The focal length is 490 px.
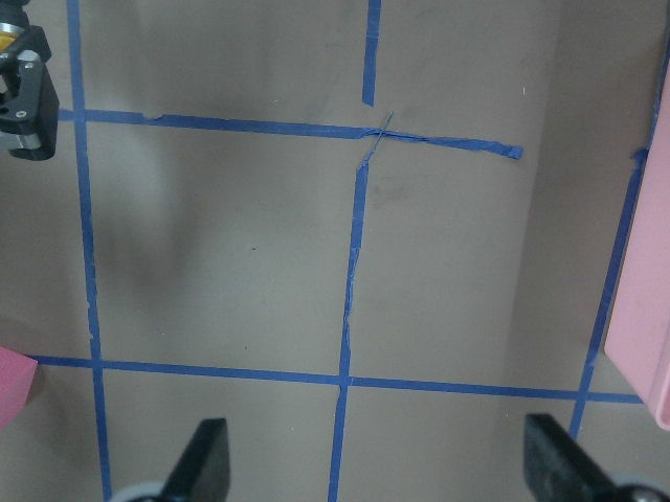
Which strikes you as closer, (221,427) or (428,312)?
(221,427)

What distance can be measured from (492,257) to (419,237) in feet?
0.228

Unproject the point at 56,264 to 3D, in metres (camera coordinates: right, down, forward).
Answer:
(-0.259, 0.010, 0.448)

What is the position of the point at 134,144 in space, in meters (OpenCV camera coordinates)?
(-0.173, -0.093, 0.417)

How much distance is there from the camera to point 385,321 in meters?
0.459

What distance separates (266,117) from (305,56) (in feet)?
0.191

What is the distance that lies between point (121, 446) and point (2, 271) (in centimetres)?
21.0

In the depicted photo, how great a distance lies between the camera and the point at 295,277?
44.8 centimetres

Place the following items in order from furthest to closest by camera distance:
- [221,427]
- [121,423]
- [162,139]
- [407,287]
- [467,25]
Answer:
[121,423]
[407,287]
[162,139]
[467,25]
[221,427]

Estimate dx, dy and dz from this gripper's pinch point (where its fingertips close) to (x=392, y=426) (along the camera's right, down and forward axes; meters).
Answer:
(0.044, 0.117, 0.329)

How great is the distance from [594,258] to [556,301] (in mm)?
51

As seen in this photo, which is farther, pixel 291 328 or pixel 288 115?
pixel 291 328

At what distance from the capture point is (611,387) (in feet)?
1.554

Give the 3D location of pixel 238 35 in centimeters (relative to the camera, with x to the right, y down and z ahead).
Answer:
(-7.9, -17.6, 39.2)

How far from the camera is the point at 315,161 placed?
419 mm

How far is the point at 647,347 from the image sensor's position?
0.389 meters

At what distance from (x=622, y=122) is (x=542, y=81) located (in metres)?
0.078

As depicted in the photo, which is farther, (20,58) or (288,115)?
(288,115)

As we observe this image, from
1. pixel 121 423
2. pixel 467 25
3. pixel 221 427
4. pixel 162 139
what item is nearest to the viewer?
pixel 221 427

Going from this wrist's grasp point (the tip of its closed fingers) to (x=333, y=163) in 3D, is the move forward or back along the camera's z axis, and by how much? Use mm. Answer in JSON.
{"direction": "forward", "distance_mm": 259}

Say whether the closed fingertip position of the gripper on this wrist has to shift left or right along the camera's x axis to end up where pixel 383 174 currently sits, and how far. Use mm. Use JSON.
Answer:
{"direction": "right", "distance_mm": 29}

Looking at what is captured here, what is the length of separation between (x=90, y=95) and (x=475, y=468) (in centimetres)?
50.7

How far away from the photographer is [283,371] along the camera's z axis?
0.475m

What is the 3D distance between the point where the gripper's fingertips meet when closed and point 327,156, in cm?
29.3

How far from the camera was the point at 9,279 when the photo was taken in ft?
1.485

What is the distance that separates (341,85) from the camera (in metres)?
0.401

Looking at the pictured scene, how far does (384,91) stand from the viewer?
402 millimetres
